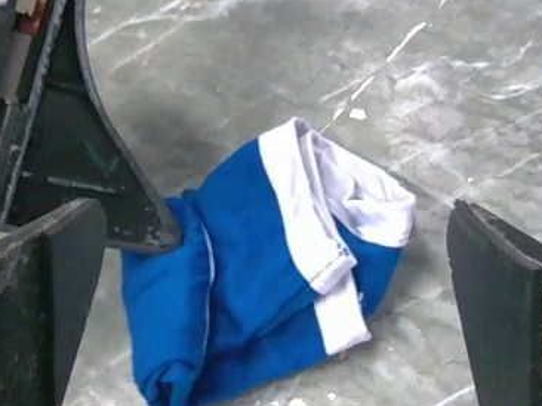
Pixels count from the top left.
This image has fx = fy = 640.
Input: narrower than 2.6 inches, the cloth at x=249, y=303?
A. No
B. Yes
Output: A
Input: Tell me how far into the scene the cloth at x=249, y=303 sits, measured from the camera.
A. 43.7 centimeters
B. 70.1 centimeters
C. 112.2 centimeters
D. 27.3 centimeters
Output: D
